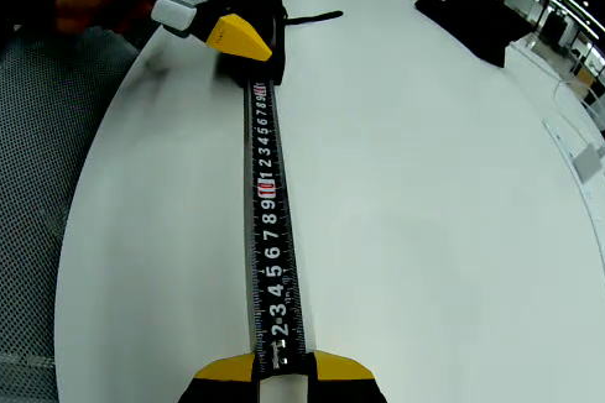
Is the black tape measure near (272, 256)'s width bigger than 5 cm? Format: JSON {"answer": false}
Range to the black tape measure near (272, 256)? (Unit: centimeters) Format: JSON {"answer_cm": 12.7}
